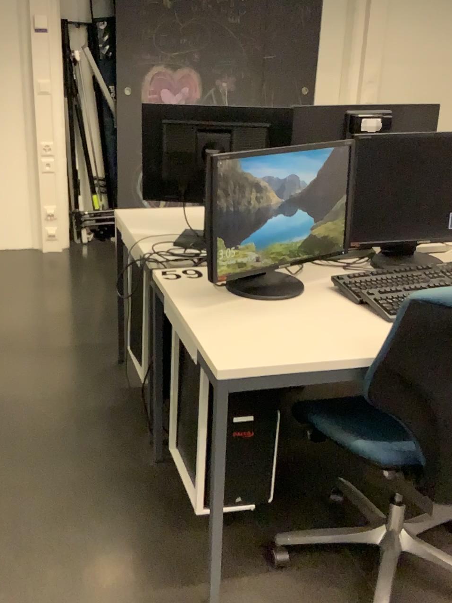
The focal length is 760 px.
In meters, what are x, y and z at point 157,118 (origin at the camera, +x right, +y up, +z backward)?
(-0.25, 0.67, -2.79)

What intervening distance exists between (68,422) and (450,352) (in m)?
1.68

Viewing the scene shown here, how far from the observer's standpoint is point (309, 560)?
2.28 m

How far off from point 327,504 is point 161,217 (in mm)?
1296

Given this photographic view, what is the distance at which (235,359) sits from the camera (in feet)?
6.21

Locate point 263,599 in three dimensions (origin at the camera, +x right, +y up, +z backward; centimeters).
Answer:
(10, -83, -210)

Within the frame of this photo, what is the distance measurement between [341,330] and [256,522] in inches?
29.2

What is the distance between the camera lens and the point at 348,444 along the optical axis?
2.06m

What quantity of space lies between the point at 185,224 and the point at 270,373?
1.31 metres

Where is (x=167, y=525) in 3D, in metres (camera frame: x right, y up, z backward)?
(-0.18, -0.71, -2.39)

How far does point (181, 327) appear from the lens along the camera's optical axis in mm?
2088

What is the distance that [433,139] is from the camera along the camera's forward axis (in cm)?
250

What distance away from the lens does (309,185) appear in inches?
91.4

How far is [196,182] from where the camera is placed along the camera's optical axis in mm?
2842

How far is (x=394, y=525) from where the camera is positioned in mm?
2095

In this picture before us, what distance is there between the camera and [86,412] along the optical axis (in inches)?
120
